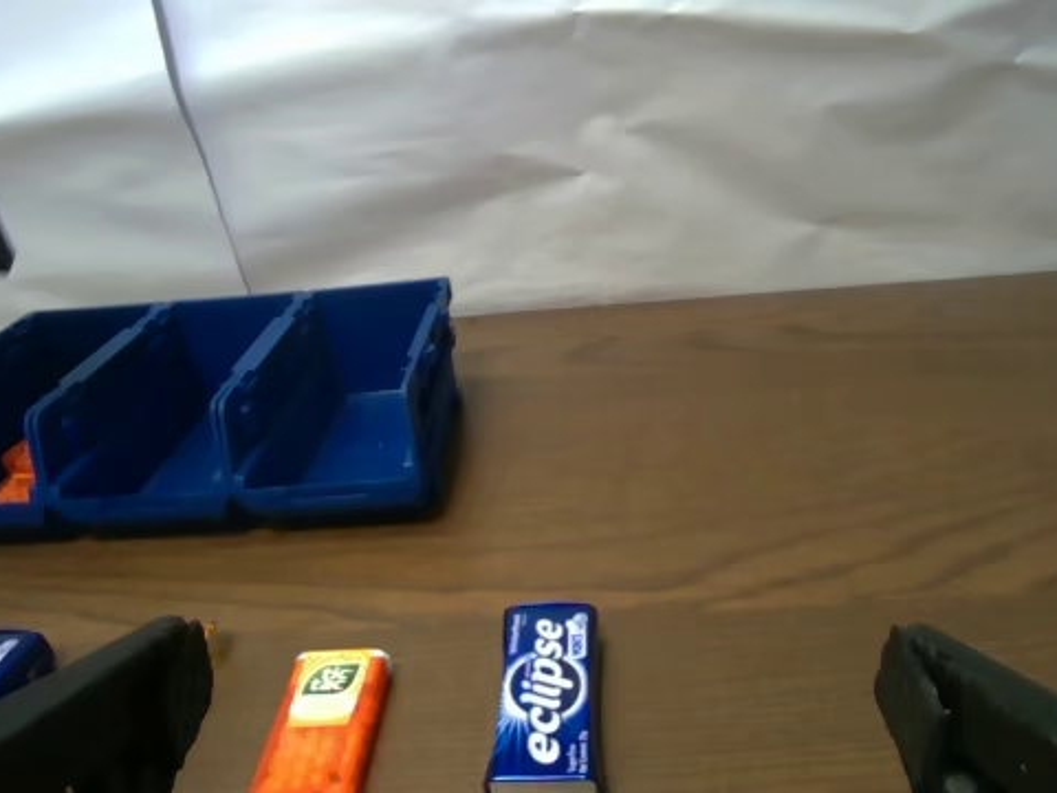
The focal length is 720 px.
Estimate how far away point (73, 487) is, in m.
0.39
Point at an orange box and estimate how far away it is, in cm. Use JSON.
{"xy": [318, 752], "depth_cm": 26.0}
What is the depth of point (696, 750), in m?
0.27
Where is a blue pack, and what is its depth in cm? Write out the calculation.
Location: (547, 719)
Edge pixels: (500, 699), (597, 696)
Span in pixels = √((597 - 500)² + (699 - 696)²) = 97 px
Physical span ≈ 3.5 cm
Distance from the camera = focal length · physical span / span in pixels = 720 · 3.5 / 97 = 26.0 cm
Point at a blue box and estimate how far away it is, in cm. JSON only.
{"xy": [263, 406], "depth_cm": 40.0}
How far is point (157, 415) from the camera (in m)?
0.46
